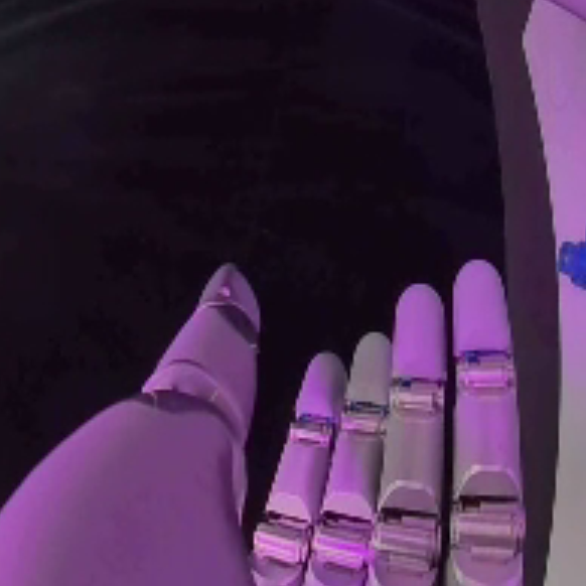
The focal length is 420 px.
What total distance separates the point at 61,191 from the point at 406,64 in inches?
25.24

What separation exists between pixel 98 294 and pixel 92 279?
2.9 centimetres

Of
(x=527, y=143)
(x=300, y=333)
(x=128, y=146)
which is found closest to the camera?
(x=527, y=143)

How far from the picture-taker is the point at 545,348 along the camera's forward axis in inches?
10.09

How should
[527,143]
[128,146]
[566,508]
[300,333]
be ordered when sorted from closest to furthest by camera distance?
[566,508] → [527,143] → [300,333] → [128,146]

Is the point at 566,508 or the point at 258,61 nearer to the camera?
the point at 566,508

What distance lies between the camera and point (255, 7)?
0.826 meters

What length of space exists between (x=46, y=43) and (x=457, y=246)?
101.9 cm

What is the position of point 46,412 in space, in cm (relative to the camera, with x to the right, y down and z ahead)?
(-36.5, 12.8, 52.8)

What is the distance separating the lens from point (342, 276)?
57.0 cm

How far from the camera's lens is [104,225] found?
64.7 cm

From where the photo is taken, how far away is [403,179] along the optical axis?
2.046 feet

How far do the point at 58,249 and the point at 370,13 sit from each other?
0.684 metres

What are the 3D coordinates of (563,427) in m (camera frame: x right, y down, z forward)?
(0.164, 0.051, 0.217)

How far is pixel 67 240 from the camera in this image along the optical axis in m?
0.645

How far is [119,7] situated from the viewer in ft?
2.985

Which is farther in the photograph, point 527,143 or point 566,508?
point 527,143

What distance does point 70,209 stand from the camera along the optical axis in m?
0.671

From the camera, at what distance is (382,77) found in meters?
0.713

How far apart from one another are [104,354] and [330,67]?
551mm

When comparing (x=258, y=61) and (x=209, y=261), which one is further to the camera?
(x=258, y=61)

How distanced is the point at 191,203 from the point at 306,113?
0.227m

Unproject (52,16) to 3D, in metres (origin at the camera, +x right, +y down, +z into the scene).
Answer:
(-0.606, -0.666, 0.968)
